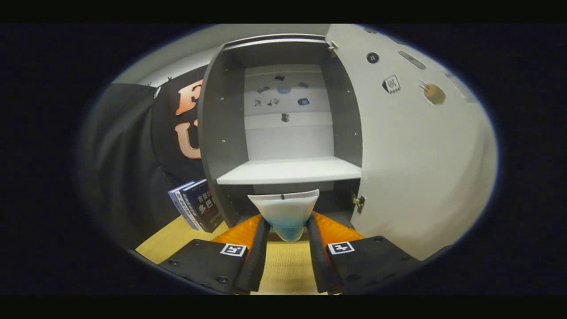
Camera-to-hinge located at (359, 202) range in centimetres? Digits only.
37.1

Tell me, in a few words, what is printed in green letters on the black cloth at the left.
The letters are orange-pink, not green.

Tell me the distance between the camera and the open cabinet located at (283, 110). In centimetres, please. Digits only.
62.5

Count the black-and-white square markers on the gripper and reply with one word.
Two

What is the distance between the camera and the spot at pixel (242, 93) in centimetres? Digits only.
55.9

Depth of the spot at pixel (306, 114) from the viewer in centimetres? Digits only.
62.7

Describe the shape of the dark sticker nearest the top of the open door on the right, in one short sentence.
It is round.

